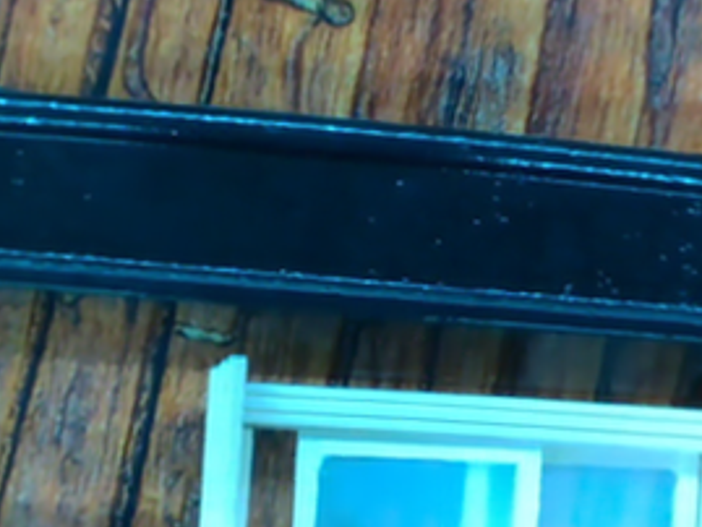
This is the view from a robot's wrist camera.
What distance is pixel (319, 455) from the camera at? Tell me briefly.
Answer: Its depth is about 283mm.
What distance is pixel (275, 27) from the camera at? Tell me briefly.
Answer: Its depth is about 290mm.
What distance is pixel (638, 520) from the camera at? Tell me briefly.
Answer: Its depth is about 298mm.
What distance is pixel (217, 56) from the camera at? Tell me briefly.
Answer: Its depth is about 288mm.
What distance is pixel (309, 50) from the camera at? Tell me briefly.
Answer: Its depth is about 291mm.
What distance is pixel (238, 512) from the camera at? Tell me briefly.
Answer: Its depth is about 272mm.
